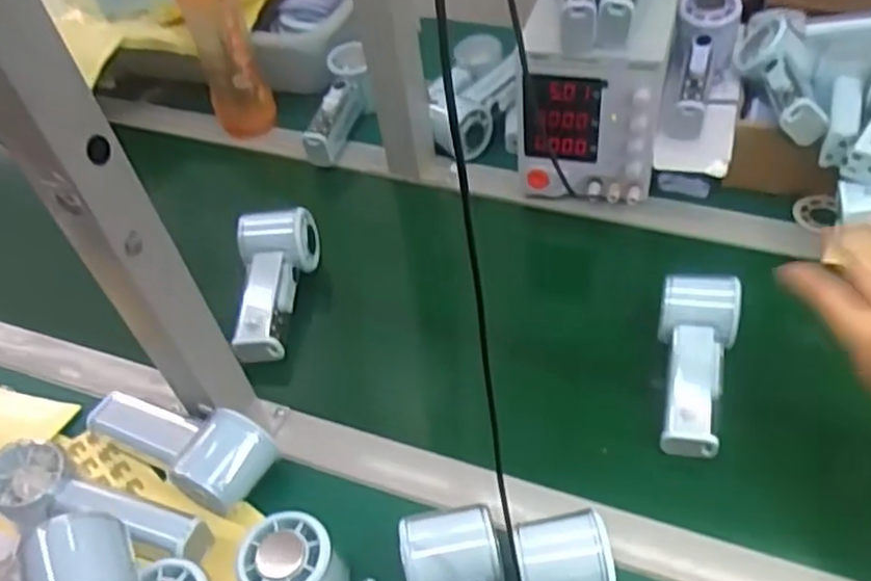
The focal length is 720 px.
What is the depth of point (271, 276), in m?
0.604
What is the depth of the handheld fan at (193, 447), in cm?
52.5
